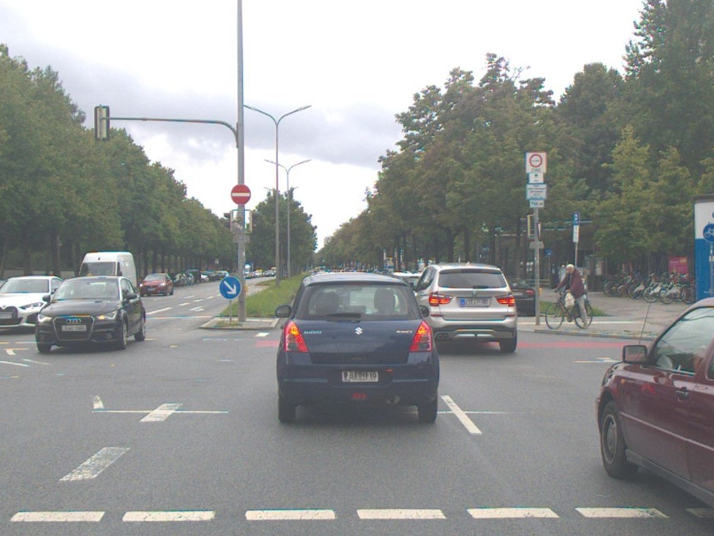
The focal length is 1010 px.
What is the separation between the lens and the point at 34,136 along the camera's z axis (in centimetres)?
4894

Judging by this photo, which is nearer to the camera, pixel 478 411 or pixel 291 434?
pixel 291 434

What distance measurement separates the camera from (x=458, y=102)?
52.7 metres

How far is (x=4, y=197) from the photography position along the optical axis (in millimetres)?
47410

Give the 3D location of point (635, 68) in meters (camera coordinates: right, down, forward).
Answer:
(17.46, -11.89, 63.88)

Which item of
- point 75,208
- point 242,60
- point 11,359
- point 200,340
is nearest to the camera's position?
point 11,359

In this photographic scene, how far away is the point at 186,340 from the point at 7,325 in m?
7.13

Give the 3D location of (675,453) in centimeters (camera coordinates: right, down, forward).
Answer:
(205, 114, 659)

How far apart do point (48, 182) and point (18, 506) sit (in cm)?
5247

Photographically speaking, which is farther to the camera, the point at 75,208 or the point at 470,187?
the point at 75,208

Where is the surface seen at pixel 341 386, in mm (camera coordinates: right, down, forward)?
(-150, 1079, 9698)

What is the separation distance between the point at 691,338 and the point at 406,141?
5894cm

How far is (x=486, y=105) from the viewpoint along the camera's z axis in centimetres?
4854

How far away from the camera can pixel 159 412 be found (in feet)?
36.6

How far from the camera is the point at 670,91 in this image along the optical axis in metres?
59.5

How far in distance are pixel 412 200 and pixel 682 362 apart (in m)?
56.8

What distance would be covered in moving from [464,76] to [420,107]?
7.30 meters

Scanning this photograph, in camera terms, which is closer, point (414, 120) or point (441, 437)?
point (441, 437)

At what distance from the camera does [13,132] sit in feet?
159

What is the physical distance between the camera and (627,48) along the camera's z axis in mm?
64123

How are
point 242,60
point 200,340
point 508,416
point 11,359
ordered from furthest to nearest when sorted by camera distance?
point 242,60 > point 200,340 > point 11,359 > point 508,416

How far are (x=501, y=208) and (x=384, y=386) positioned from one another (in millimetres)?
34105

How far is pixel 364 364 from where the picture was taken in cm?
970
